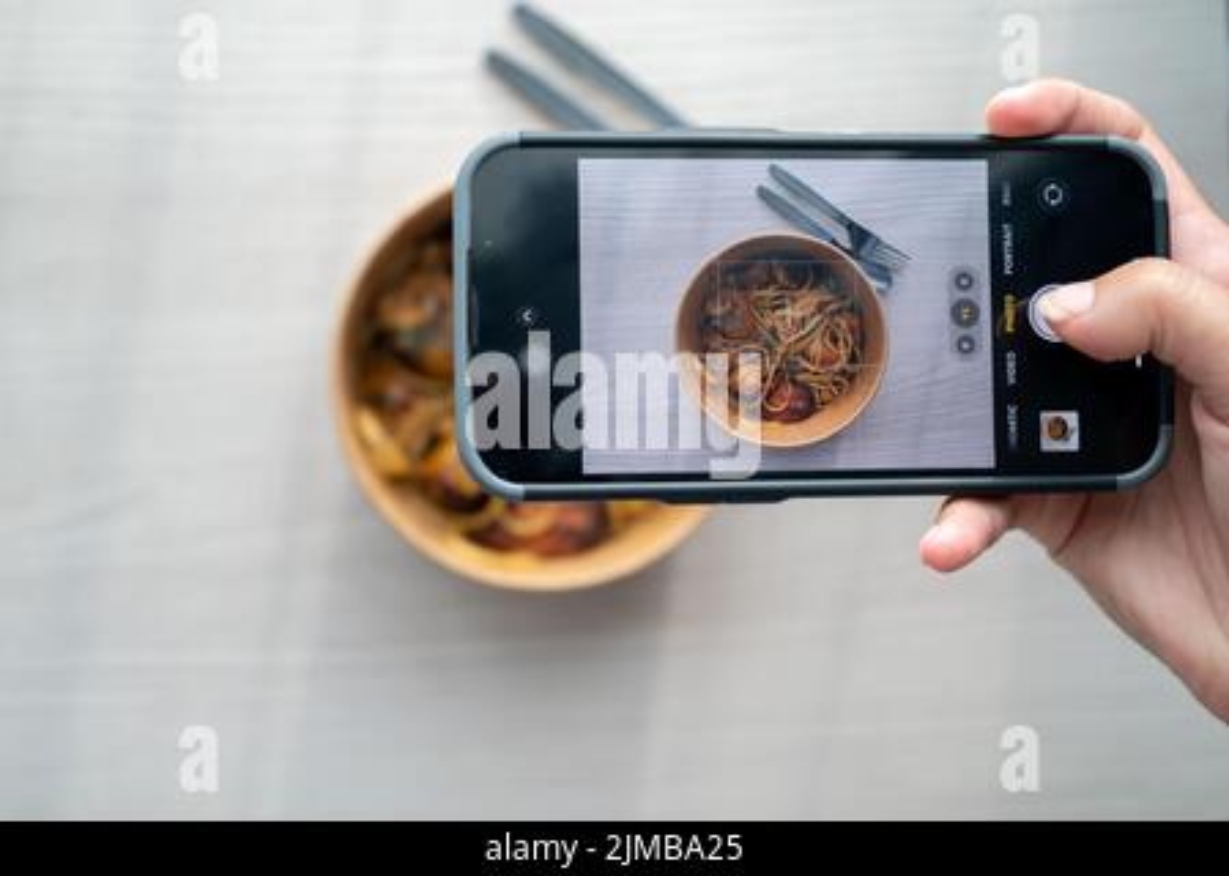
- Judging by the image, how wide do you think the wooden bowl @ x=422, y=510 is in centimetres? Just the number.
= 14.0
